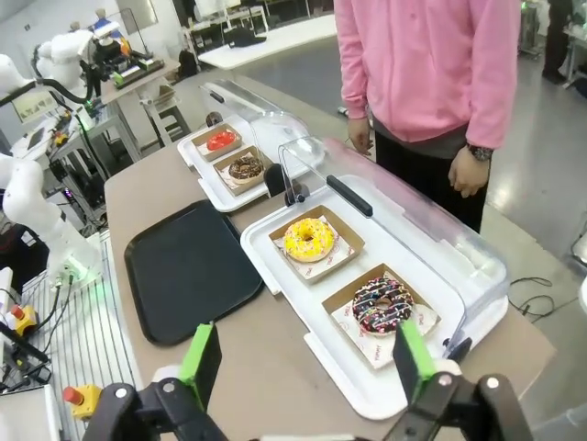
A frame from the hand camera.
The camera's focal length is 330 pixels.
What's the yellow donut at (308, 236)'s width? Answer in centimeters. 9.2 cm
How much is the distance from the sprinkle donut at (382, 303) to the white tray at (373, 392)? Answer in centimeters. 13.4 cm
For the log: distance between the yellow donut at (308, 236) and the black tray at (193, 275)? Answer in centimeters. 25.2 cm
